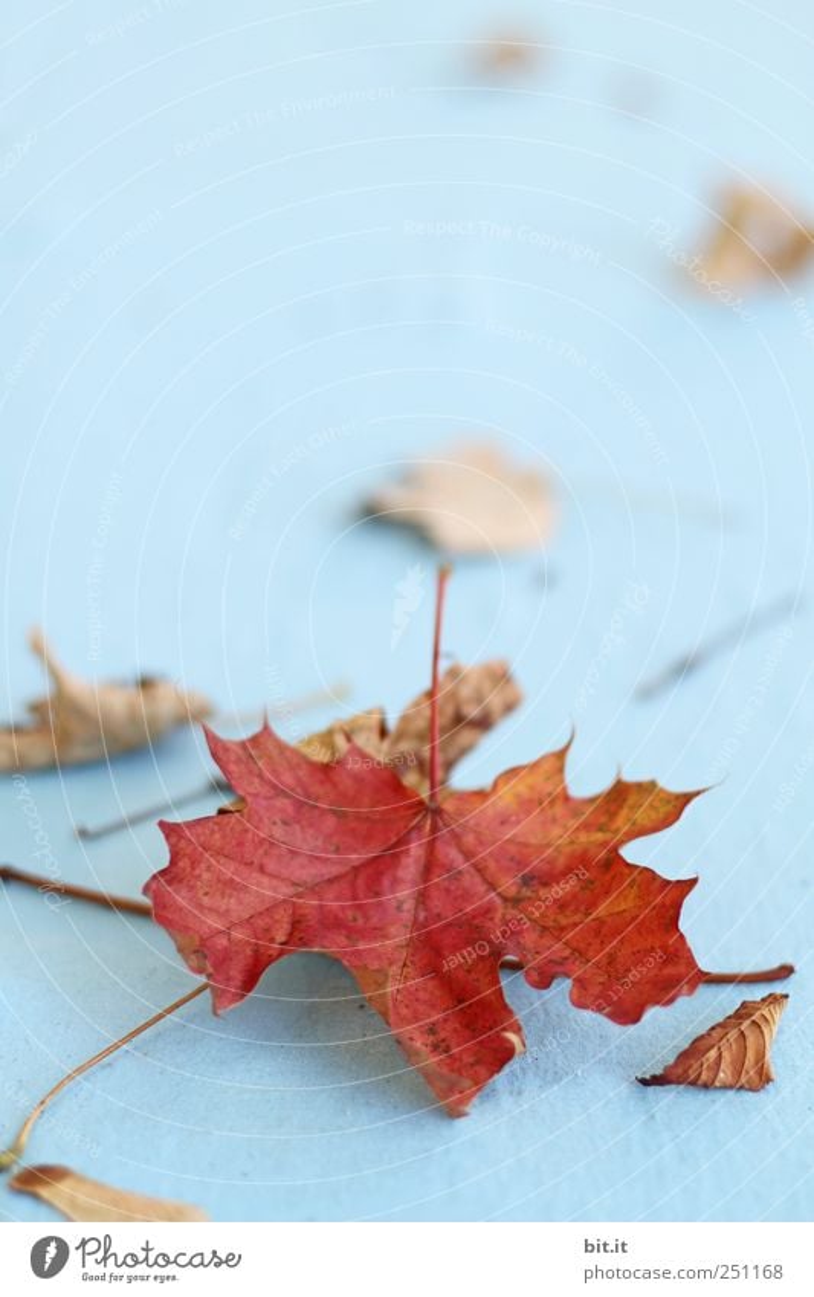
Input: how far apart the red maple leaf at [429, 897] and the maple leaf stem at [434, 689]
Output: 0.035 meters
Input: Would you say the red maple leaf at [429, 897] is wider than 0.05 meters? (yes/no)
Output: yes
